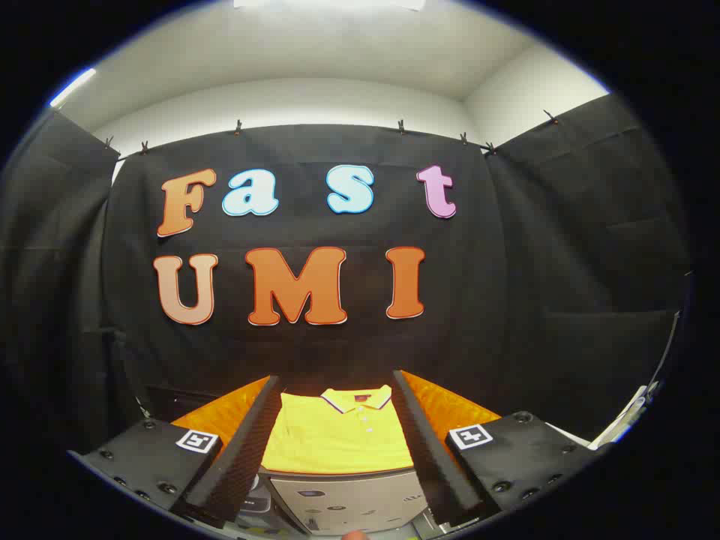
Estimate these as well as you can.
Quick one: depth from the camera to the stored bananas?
not in the image

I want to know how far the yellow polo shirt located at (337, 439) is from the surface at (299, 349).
roughly 55.9 cm

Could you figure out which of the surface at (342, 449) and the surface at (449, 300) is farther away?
the surface at (449, 300)

